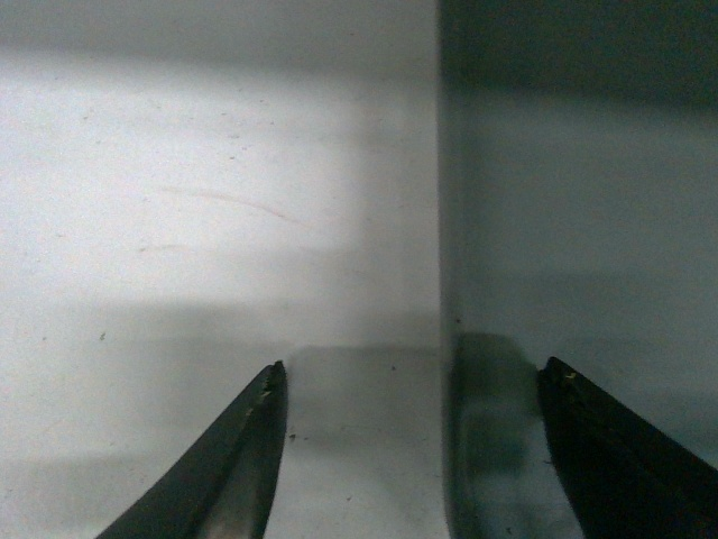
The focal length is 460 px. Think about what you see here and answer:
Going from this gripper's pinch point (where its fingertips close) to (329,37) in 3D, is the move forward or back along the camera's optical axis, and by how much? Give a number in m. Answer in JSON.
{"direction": "forward", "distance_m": 0.022}

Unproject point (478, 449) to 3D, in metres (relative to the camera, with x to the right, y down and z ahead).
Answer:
(0.024, 0.038, 0.101)

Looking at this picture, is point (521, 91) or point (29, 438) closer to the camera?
point (29, 438)

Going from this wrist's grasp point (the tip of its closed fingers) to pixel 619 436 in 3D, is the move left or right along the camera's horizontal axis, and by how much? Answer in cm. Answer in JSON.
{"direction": "right", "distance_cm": 3.3}

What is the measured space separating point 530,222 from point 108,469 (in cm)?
11.1

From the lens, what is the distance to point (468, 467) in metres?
0.100

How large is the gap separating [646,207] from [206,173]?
0.362ft

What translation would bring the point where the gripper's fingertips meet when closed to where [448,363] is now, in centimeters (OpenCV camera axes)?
(1.0, -0.3, 0.5)

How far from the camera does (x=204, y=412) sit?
99 millimetres

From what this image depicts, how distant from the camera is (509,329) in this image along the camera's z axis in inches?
4.22

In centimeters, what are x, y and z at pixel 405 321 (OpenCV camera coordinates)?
(0.9, 1.0, 10.9)

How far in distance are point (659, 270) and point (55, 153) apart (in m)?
0.152

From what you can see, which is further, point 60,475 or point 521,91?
point 521,91

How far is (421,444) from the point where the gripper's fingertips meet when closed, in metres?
0.015

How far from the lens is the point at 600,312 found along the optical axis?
0.109 m

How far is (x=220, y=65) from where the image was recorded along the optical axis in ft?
0.385

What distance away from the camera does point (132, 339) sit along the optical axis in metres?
0.103

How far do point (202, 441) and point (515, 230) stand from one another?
82 millimetres

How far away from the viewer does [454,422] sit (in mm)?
102

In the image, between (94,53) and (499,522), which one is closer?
(499,522)

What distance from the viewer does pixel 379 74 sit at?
4.72 inches

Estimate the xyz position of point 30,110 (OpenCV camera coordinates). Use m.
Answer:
(-0.086, -0.042, 0.114)

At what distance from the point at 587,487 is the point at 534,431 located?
0.018m

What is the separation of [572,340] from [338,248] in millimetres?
60

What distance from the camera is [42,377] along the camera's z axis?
0.101 metres
